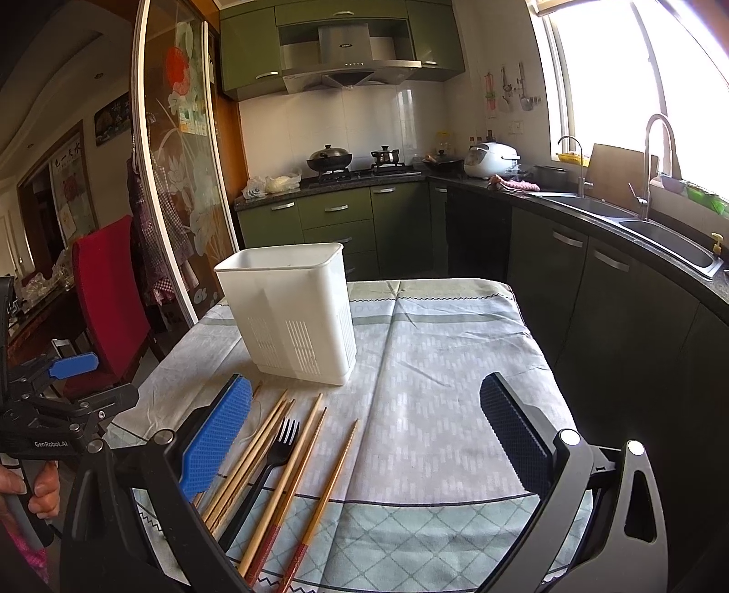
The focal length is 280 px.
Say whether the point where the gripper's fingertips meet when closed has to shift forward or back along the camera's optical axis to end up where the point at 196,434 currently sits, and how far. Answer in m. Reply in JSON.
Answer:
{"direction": "back", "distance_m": 0.057}

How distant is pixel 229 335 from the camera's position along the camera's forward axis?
456 mm

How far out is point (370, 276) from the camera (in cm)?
202.1

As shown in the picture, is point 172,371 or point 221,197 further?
point 221,197

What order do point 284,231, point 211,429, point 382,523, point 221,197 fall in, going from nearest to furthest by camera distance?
1. point 211,429
2. point 382,523
3. point 221,197
4. point 284,231

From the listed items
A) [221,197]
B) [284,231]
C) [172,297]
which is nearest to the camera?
[172,297]

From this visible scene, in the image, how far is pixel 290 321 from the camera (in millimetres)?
291

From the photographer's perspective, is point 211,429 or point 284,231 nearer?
point 211,429

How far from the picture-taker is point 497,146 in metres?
1.280

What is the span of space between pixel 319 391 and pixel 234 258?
195 millimetres

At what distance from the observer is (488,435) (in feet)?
0.782

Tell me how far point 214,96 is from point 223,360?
185.9 cm

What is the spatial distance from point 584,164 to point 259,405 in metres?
1.605

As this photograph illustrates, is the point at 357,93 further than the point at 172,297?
Yes

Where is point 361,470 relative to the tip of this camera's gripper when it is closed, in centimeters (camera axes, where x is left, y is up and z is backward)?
(0.2, -12.0, -9.9)

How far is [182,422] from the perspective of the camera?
284mm

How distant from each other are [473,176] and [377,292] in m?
1.285

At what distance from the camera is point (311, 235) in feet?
5.893

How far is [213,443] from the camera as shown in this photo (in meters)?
0.078

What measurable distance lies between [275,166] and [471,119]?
159.6 cm

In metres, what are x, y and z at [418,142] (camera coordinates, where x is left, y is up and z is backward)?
(-0.482, 1.344, -2.078)

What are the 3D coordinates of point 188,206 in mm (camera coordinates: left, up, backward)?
(772, 421, -1030)

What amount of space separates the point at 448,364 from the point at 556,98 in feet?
5.611

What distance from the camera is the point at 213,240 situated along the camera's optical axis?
4.306 feet

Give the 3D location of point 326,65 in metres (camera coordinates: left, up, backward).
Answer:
(0.227, 1.522, -1.334)

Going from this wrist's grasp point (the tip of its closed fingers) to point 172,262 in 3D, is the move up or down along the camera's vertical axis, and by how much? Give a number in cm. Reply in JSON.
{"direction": "up", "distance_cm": 17.9}

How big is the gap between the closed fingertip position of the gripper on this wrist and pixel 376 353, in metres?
0.251
